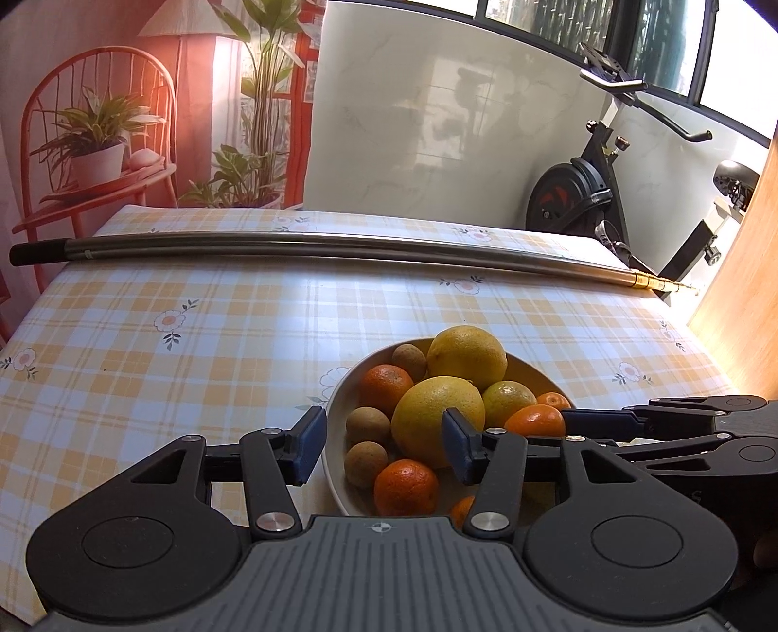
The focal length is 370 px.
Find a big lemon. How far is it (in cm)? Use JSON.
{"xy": [417, 415], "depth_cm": 20.2}
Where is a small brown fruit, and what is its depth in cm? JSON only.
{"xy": [365, 459], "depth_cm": 20.1}
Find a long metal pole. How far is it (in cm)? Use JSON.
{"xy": [150, 244], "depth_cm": 36.0}
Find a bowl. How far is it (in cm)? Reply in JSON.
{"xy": [355, 501], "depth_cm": 19.8}
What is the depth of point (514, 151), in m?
1.421
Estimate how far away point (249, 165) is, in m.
0.973
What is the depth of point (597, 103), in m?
1.227
